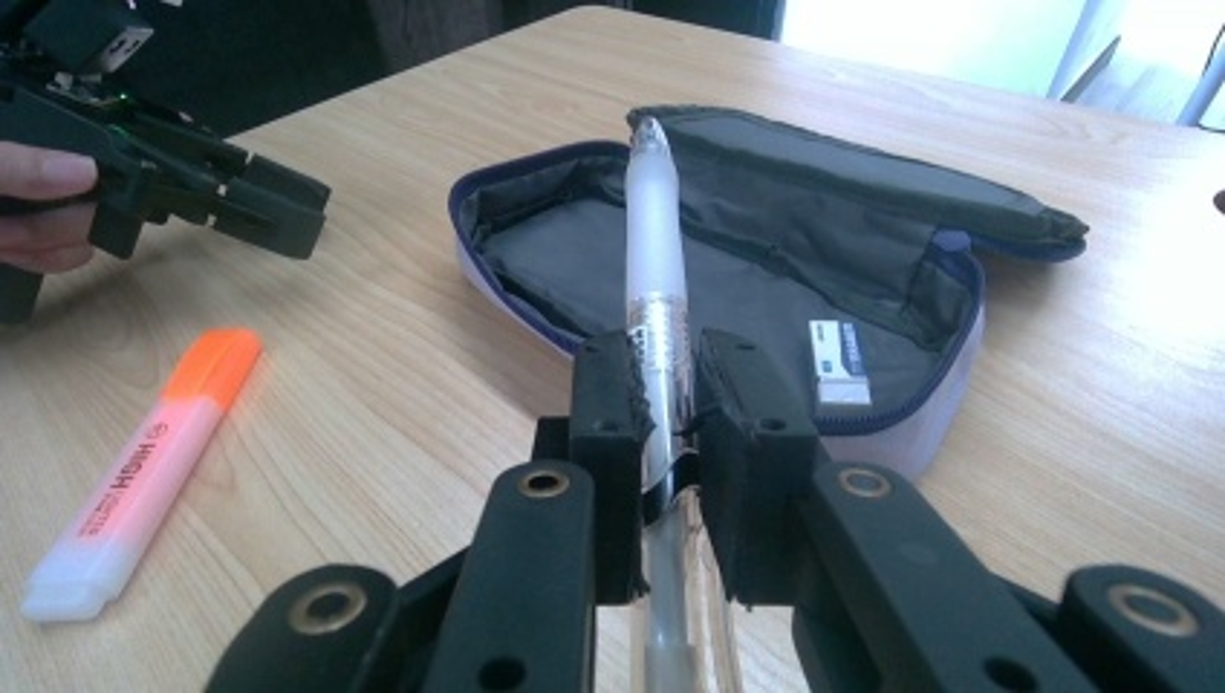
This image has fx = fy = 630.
[request] depth check: the pencil case vs the pen @ [82, 573], which is farther
[reply] The pencil case.
[request] Roughly how long would you say the pen @ [82, 573] is?
[reply] About 120 mm.
